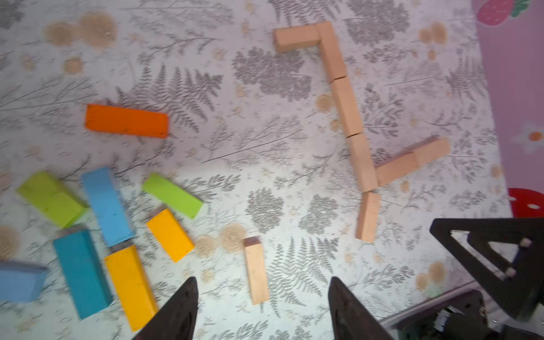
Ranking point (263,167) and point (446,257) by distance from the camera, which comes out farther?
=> point (446,257)
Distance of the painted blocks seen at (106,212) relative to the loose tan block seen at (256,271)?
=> 0.199 m
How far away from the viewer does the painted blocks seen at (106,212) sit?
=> 0.225 m
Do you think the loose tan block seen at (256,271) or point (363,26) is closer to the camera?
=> the loose tan block seen at (256,271)
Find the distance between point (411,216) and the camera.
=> 0.345 m
